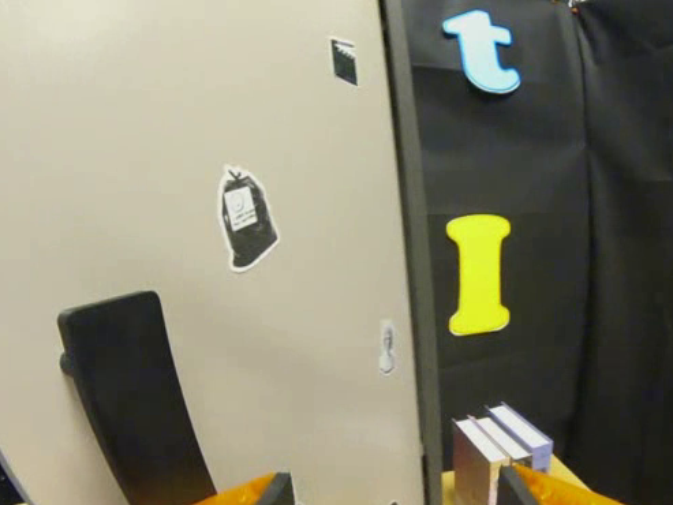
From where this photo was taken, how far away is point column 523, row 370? 91.0 cm
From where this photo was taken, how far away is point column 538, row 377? 91.3 cm
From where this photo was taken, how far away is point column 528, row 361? 90.9 cm
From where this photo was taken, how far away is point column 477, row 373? 89.8 cm
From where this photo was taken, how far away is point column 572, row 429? 93.9 cm
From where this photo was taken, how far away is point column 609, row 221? 87.9 cm
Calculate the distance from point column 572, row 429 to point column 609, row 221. 60.8 cm
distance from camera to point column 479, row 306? 89.4 cm
